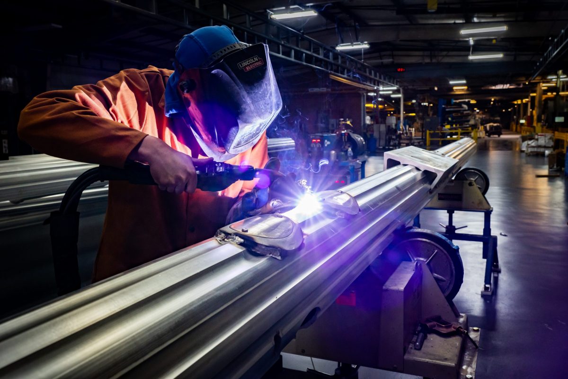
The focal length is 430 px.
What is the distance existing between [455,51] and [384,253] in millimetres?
17922

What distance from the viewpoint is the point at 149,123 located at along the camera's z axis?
4.36 feet

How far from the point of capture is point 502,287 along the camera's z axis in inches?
141

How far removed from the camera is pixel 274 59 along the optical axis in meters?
9.67

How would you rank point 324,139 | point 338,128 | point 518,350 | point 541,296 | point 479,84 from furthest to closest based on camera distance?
point 479,84, point 338,128, point 324,139, point 541,296, point 518,350

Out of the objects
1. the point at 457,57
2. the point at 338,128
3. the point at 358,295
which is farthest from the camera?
the point at 457,57

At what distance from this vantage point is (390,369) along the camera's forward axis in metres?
1.61

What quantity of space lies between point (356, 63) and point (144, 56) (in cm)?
678

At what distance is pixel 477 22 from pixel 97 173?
44.2 ft

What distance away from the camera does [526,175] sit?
32.7 feet

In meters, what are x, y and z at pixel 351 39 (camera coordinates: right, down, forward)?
(2.03, -4.52, 13.05)

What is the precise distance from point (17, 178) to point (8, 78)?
3685 millimetres

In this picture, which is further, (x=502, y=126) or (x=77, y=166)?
(x=502, y=126)

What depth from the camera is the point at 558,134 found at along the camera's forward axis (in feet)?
38.9

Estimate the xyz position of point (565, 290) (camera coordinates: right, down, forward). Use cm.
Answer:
(223, 80, 345)

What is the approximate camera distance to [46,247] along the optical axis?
2.80m

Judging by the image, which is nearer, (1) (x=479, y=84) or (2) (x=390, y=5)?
(2) (x=390, y=5)

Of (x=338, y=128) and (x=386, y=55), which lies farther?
(x=386, y=55)

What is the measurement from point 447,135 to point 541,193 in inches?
471

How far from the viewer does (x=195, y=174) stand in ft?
3.39

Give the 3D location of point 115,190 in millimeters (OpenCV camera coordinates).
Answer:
(-489, 3, 1258)

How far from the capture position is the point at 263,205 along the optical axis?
1.29m

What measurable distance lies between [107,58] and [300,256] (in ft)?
37.3
